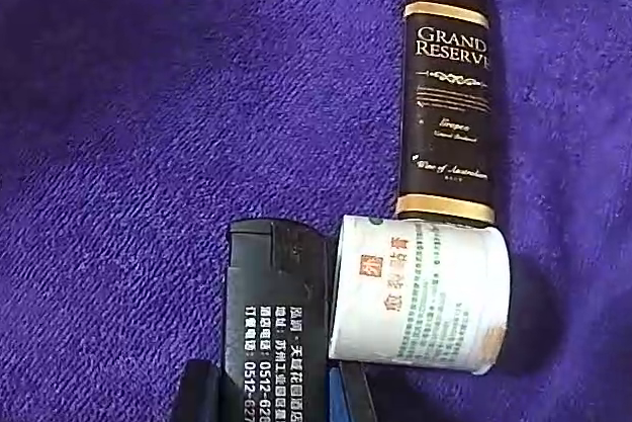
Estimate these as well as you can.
After rotating the image 180 degrees, would the black lighter at (274, 345) be shown lower than the brown lighter at (449, 102)?

no

From the camera's view, does putting your hand on the right side of the black lighter at (274, 345) and pushing move the black lighter at (274, 345) toward the brown lighter at (449, 102)?

no

If a cover slid in from the right edge of the image, would the brown lighter at (449, 102) be hidden after or before the black lighter at (274, 345)?

before

In standard image coordinates, where y grows downward, which of the black lighter at (274, 345) or the brown lighter at (449, 102) has the larger y value?

the black lighter

